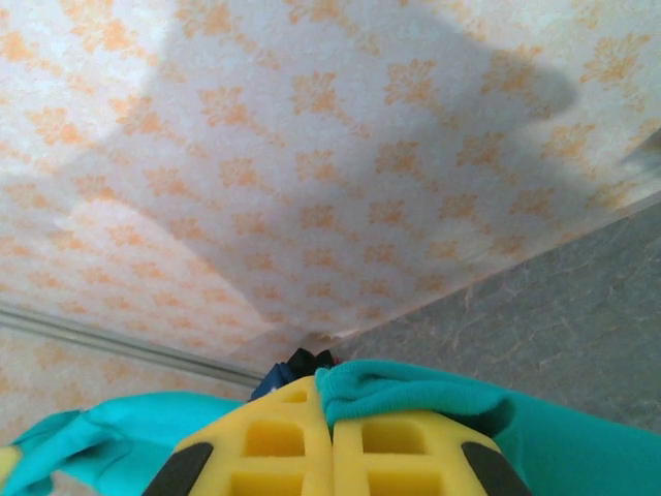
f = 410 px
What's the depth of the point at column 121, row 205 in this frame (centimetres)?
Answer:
About 52.9 centimetres.
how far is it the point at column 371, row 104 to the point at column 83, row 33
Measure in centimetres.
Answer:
About 26.7 centimetres.
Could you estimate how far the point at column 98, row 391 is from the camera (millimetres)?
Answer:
About 796 millimetres.
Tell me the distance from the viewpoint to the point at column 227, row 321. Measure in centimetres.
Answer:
About 80.2 centimetres.
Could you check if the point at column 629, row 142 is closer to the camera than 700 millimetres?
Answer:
Yes.
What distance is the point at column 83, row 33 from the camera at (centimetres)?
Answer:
About 35.0 centimetres.
